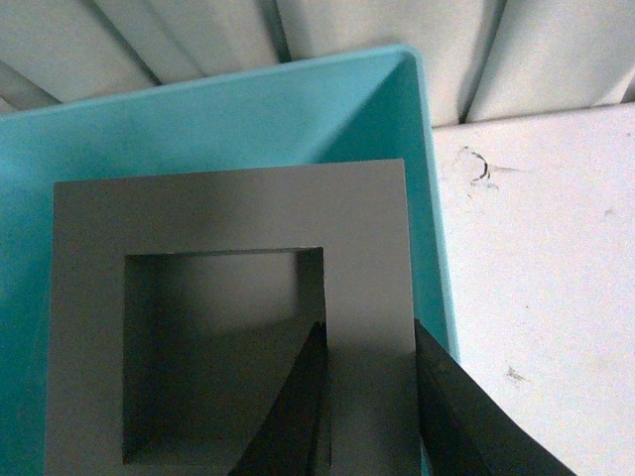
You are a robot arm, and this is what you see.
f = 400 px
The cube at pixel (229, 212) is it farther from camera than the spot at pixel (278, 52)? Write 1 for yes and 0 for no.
0

